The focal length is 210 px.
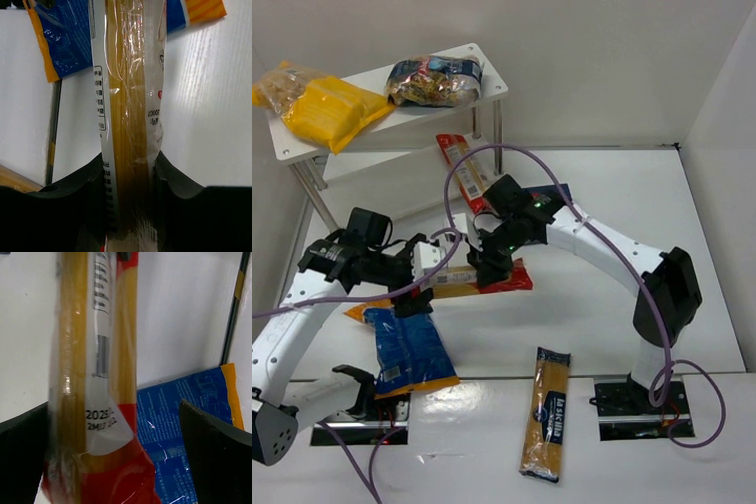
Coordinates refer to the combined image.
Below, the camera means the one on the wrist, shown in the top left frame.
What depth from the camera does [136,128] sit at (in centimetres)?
9.6

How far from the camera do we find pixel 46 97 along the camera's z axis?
336 mm

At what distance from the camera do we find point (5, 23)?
34.5 centimetres

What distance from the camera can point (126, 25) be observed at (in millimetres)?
89

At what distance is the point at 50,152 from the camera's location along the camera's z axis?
34.6cm

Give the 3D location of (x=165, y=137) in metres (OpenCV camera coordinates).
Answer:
(0.058, 0.016, 0.299)

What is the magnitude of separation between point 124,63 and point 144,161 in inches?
1.83

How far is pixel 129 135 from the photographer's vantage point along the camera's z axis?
0.096 m

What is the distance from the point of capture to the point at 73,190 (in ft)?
0.236

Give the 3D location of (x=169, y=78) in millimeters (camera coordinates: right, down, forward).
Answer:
(62, -68, 290)

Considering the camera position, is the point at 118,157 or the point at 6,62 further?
the point at 6,62

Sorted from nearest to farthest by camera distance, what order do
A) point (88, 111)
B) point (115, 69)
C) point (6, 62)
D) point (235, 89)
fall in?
point (115, 69) < point (235, 89) < point (88, 111) < point (6, 62)

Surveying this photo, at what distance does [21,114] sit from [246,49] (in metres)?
0.353

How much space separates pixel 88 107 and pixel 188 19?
18.7cm

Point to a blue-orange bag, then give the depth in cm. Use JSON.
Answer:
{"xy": [69, 47], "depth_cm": 28.4}

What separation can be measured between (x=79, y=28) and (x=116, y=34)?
0.662 ft

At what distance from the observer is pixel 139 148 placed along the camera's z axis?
98 millimetres

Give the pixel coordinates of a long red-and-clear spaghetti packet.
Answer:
(126, 105)

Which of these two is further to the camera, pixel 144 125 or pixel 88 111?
pixel 88 111
